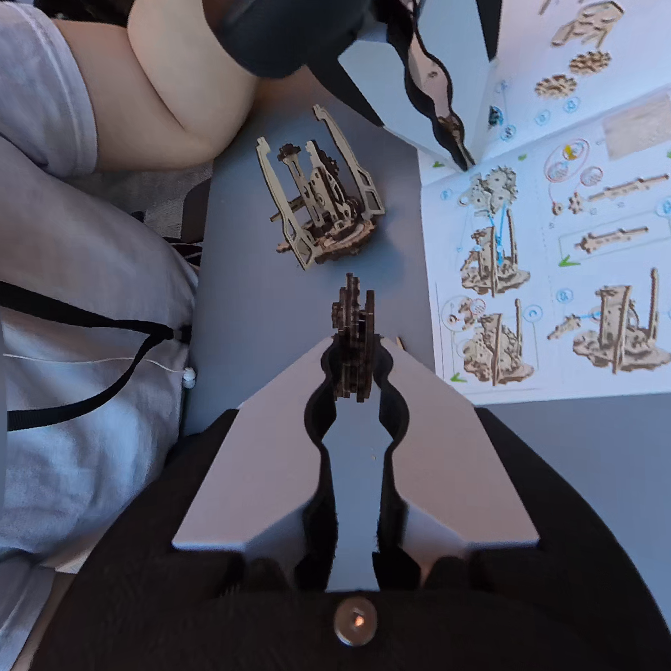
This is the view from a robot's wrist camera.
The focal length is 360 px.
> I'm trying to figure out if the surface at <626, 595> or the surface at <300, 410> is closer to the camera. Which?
surface at <626, 595>
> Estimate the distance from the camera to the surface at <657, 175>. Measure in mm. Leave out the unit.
178
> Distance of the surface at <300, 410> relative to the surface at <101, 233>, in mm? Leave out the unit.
333
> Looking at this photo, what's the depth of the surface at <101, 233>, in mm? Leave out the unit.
343
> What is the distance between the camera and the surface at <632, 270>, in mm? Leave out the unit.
176
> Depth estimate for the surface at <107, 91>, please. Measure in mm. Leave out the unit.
327
